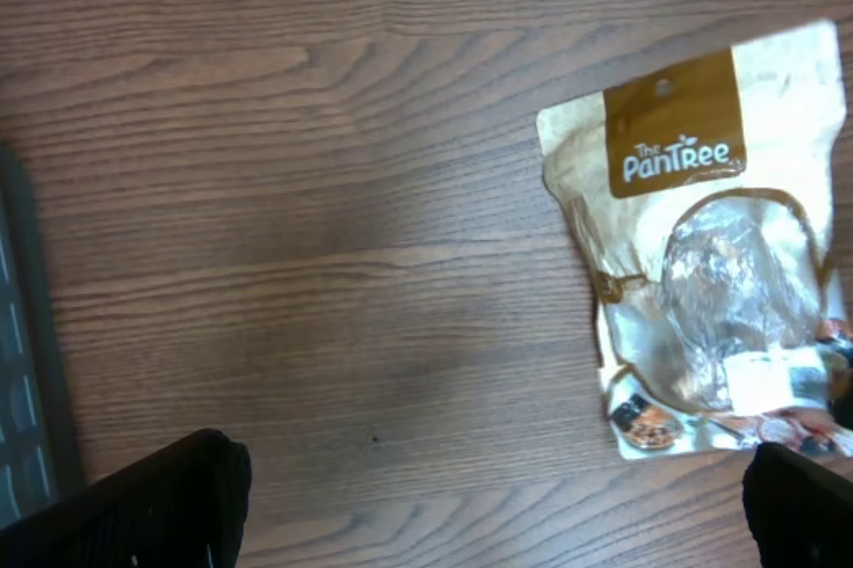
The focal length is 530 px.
<question>Which side would I find the white barcode label on relative to my fingers, left or right? Use a full sentence.</question>
<answer>For alignment with the white barcode label, the direction of travel is right.</answer>
<question>Estimate the sideways and vertical offset of the packet from the gripper's line of sight. Answer in cm. Use a full sentence.</question>
<answer>Before approaching the packet, the arm must first move 9.9 centimetres right and 0.8 centimetres up.</answer>
<question>Camera-to-packet range? Answer in cm. Use a full sentence.</question>
<answer>The packet lies at roughly 27.4 centimetres from the camera.</answer>
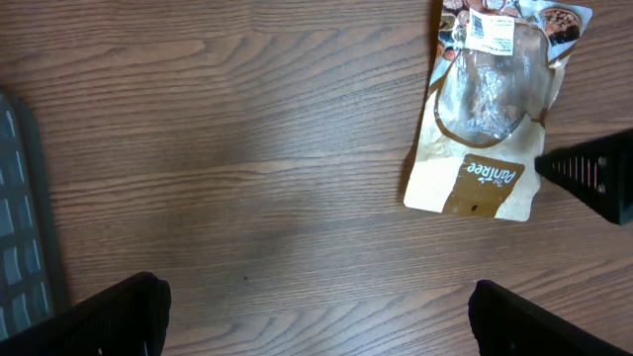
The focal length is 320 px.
<question>Which side would I find the packet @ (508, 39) on relative to my fingers, left or right? Use a full sentence.</question>
<answer>For alignment with the packet, the direction of travel is right.</answer>
<question>Estimate the sideways and vertical offset of the white barcode label from the gripper's line of sight. Answer in cm. Use a full sentence.</question>
<answer>Before approaching the white barcode label, the arm must first move 17.8 centimetres right and 6.6 centimetres up.</answer>
<question>Camera-to-white barcode label range? Answer in cm. Use a full sentence.</question>
<answer>The white barcode label lies at roughly 32.8 centimetres from the camera.</answer>
